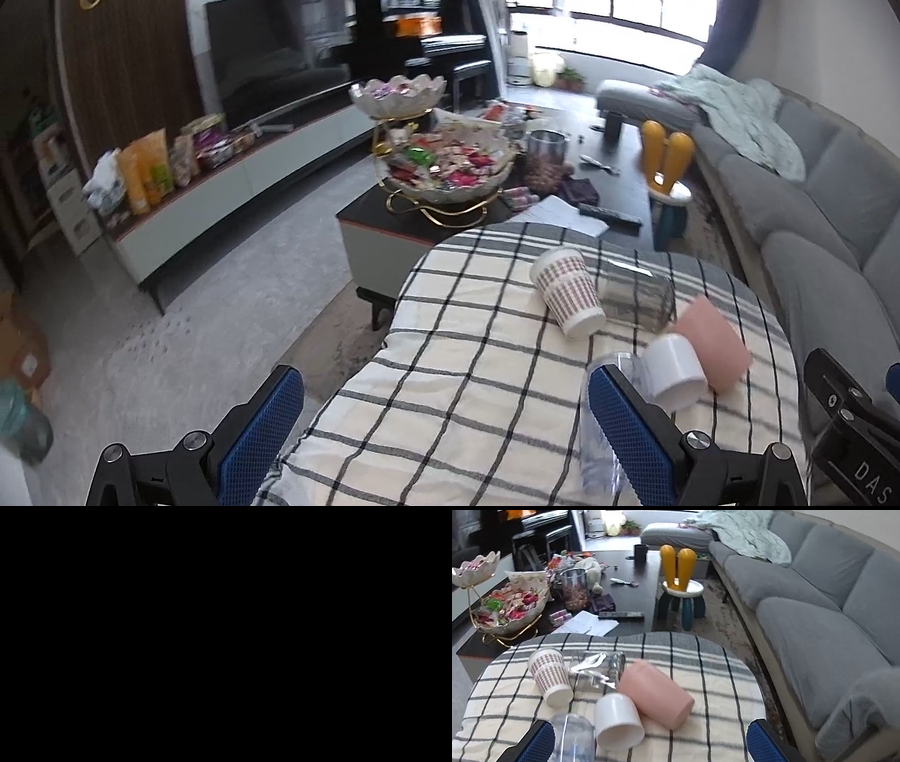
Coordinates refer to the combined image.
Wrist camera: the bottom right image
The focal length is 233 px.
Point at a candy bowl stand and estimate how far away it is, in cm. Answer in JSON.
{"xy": [511, 607], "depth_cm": 66.7}
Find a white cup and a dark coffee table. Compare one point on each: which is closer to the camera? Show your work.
White cup: pixel (617, 722), depth ~ 28.9 cm
Dark coffee table: pixel (631, 577), depth ~ 112.3 cm
Comparison: 28.9 < 112.3
Closer: white cup
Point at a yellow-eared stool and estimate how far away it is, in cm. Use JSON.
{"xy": [680, 588], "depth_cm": 135.1}
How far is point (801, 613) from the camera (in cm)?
85.5
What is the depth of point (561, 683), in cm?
36.1
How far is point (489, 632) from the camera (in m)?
0.608
